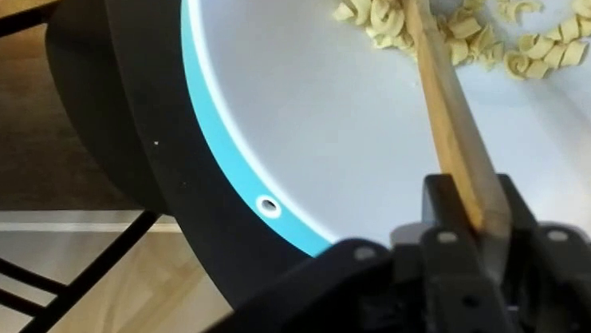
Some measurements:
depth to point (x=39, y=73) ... 1.60 meters.
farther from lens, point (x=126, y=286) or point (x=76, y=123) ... Point (x=126, y=286).
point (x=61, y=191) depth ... 1.77 meters.
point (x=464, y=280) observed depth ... 0.10 meters.
